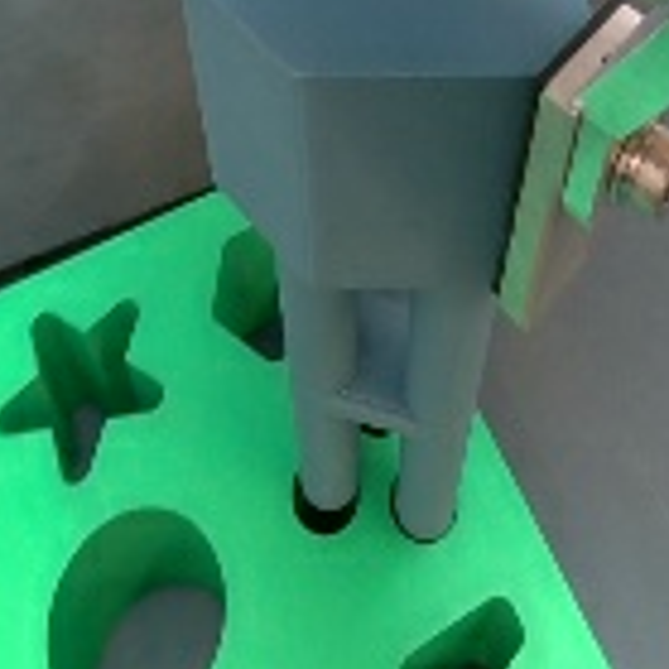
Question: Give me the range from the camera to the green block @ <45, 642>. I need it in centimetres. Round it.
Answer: about 23 centimeters

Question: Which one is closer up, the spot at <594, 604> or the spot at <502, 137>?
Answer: the spot at <502, 137>

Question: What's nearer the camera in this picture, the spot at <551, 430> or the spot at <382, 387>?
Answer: the spot at <382, 387>

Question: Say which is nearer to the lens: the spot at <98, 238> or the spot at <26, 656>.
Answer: the spot at <26, 656>

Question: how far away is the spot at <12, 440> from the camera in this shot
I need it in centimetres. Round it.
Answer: about 26 centimeters

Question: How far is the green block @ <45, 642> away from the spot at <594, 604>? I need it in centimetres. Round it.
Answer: about 19 centimeters

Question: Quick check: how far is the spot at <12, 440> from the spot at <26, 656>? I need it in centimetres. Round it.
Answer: about 6 centimeters

